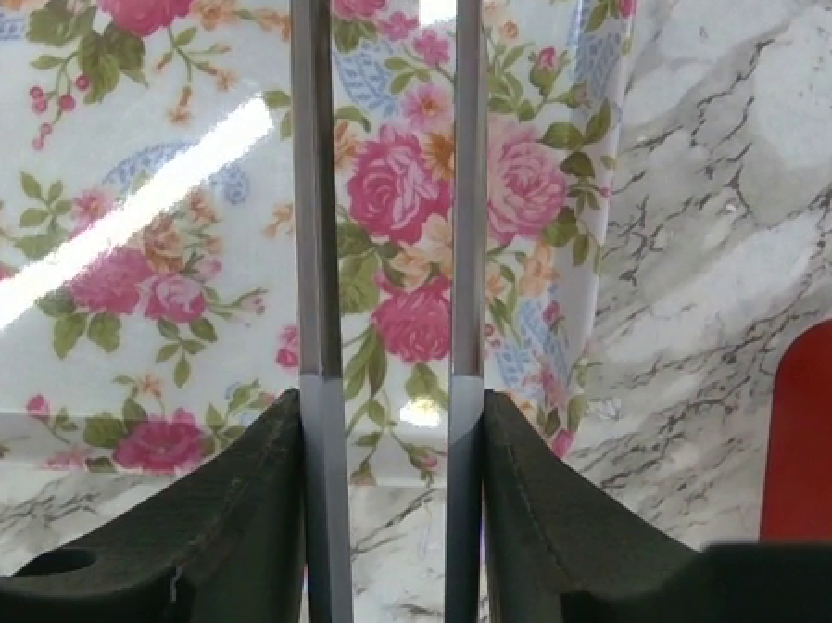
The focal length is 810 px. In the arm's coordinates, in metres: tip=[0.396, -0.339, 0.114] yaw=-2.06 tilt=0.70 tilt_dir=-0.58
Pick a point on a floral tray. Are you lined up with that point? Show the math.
Floral tray: at (106, 223)
Spot straight below the gripper: (384, 316)
Offset right in the picture ≈ -0.077 m
Offset up in the picture ≈ 0.028 m
Picture right, in the arm's axes = (cos(yaw), sin(yaw)) = (cos(-2.06), sin(-2.06)) = (-0.470, -0.883)
Picture up, in the arm's axes = (-sin(yaw), cos(yaw)) = (0.883, -0.470)
Move = offset right × picture right + offset up × picture up = -0.077 × (-0.470, -0.883) + 0.028 × (0.883, -0.470) = (0.061, 0.055) m
Goal = tip + move = (0.396, -0.339) + (0.061, 0.055) = (0.457, -0.284) m
Length of the move = √(0.061² + 0.055²) = 0.082 m
Lined up (within 0.02 m)? 0.082 ≥ 0.02, so no
